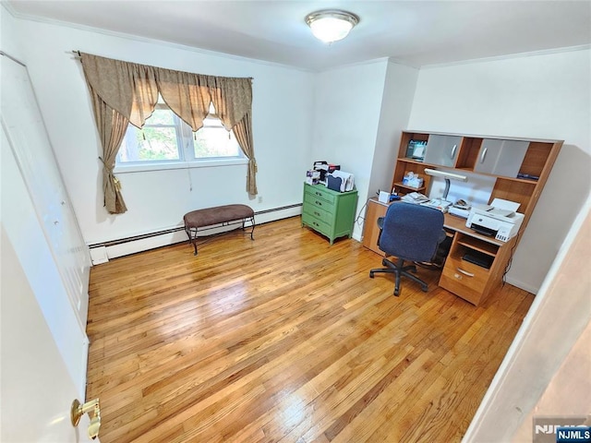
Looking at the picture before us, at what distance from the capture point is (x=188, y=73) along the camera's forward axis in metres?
2.81

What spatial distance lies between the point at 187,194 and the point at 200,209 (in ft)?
0.88

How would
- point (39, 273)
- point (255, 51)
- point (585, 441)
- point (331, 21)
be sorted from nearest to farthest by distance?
point (585, 441) → point (39, 273) → point (331, 21) → point (255, 51)

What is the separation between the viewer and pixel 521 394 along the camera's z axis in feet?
1.43

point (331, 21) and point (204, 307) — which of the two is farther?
point (204, 307)

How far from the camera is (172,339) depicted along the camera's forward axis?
1934 millimetres

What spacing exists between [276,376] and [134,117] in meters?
2.88

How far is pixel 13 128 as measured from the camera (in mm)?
1390

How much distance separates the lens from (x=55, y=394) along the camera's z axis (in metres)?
0.56

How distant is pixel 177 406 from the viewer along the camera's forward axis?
58.7 inches

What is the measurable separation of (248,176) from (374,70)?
2.14m

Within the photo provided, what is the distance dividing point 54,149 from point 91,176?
1.21ft

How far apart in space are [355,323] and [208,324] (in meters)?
1.28

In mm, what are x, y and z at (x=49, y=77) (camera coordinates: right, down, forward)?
(-2243, -1317, 2223)

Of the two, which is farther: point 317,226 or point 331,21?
point 317,226

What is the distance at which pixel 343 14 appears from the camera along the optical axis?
1.70 meters

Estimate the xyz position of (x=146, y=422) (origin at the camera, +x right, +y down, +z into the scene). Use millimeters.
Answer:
(-861, 1159, 1407)

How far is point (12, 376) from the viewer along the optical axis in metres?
0.42

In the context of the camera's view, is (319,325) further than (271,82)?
No

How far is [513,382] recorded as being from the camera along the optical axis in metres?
0.45

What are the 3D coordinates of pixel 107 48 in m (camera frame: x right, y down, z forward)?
(-1.83, -1.69, 2.38)

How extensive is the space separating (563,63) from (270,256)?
3417mm

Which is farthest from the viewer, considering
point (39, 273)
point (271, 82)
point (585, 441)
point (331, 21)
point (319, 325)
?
point (271, 82)
